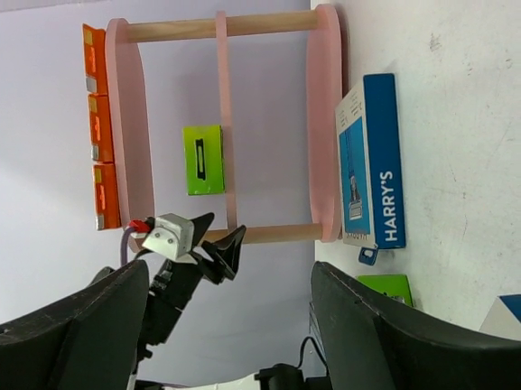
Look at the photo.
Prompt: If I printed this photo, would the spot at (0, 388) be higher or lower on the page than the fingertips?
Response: Lower.

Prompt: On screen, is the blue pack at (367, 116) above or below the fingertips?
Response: Above.

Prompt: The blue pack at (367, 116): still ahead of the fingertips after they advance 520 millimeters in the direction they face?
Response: No.

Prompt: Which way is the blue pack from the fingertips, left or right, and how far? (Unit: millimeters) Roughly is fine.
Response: 151 millimeters to the right.

